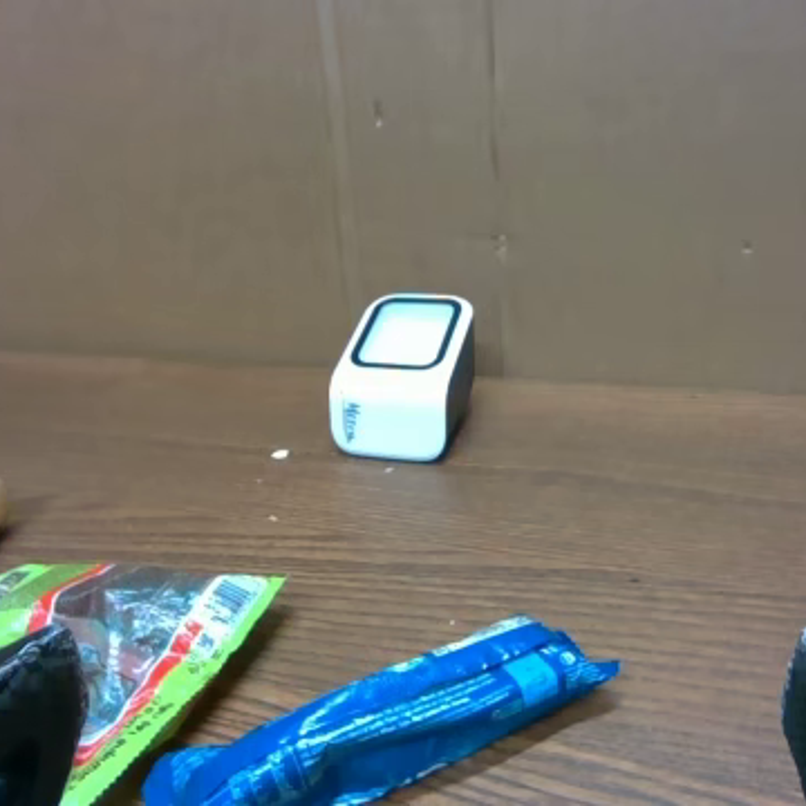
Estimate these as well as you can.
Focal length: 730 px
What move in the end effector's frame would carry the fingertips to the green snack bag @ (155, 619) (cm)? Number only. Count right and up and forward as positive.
[-13.4, -17.0, 20.2]

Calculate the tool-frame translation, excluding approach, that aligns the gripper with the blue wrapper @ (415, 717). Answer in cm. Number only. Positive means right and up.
[-0.6, -15.3]

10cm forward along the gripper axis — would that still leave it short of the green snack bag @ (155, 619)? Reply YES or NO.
YES

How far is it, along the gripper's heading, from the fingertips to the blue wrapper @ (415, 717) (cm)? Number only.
12.8

